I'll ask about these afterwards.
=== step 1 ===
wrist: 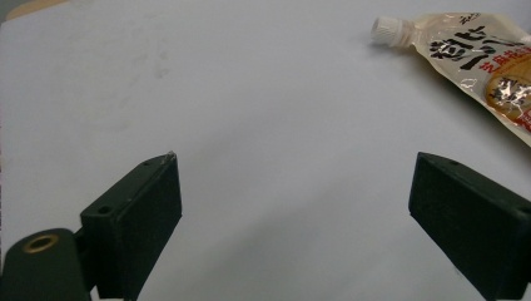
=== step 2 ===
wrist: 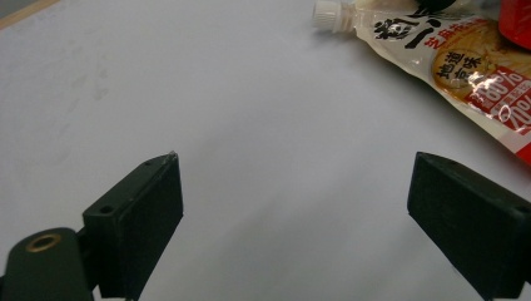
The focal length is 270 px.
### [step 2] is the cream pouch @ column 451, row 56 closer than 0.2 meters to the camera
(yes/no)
yes

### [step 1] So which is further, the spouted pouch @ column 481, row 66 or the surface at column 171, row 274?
the spouted pouch @ column 481, row 66

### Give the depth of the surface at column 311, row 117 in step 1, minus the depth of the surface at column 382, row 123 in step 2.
0.028 meters

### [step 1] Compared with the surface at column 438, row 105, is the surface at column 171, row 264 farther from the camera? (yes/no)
no

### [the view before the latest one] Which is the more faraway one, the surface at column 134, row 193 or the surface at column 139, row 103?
the surface at column 139, row 103

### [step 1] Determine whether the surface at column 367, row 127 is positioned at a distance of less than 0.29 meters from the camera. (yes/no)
yes

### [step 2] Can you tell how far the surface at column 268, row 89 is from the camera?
~0.179 meters

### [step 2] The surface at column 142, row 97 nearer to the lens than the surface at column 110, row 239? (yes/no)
no

